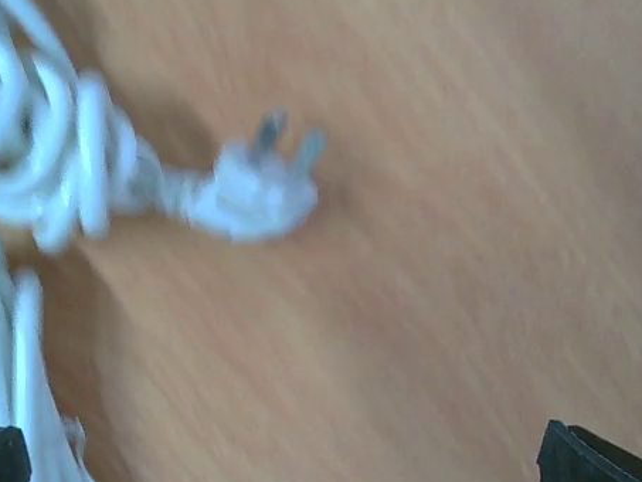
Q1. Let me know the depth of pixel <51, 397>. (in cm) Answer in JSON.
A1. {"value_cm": 17.3}

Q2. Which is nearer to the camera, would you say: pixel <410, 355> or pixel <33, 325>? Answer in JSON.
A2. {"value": "pixel <33, 325>"}

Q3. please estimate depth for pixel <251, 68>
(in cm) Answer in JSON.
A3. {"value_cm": 20.5}

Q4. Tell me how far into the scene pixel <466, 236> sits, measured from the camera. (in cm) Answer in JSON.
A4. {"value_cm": 22.5}

